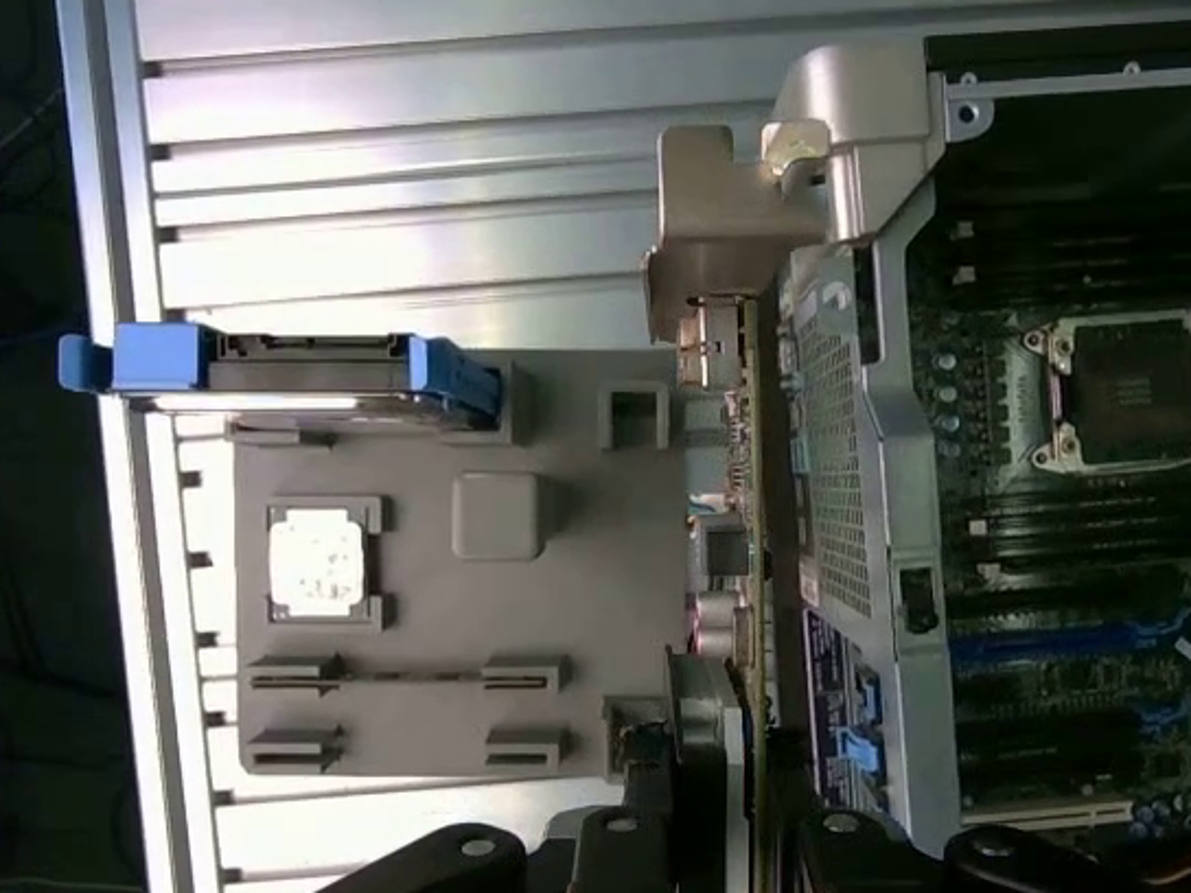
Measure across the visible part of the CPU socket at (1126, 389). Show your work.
Physical size ~ 7.4 cm
Edge pixels: (1121, 313), (1132, 469)
Size in the image = sqrt((1132 - 1121)**2 + (469 - 313)**2) = 156 px
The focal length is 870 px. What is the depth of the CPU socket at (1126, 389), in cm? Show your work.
Distance from the camera = focal length * physical size / size in the image = 870 * 7.4 / 156 = 41.3 cm
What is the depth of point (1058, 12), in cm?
41.6
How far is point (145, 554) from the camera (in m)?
0.42
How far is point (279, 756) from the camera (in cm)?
39.8
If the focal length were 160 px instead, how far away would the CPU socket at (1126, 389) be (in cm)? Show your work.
Distance from the camera = focal length * physical size / size in the image = 160 * 7.4 / 156 = 7.6 cm
